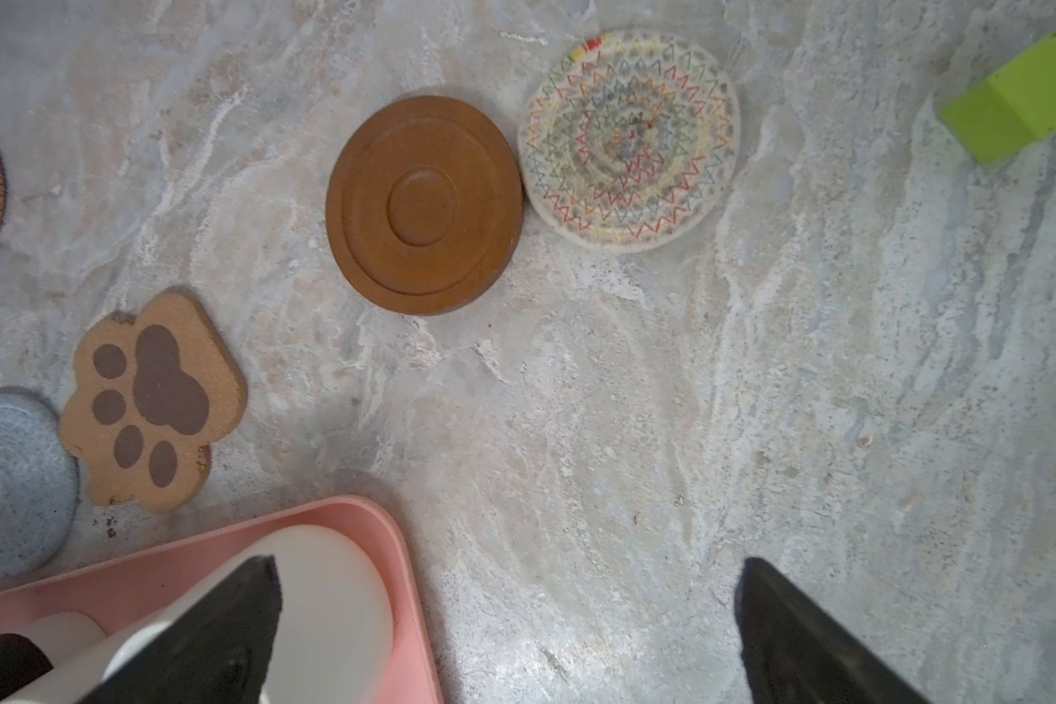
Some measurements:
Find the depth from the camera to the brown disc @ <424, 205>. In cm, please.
25.4 cm
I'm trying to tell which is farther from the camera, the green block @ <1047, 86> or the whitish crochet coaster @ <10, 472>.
the whitish crochet coaster
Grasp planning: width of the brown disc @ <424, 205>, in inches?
4.3 in
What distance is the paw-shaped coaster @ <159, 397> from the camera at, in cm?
27.8 cm
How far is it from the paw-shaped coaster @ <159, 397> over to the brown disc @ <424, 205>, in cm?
19.0 cm
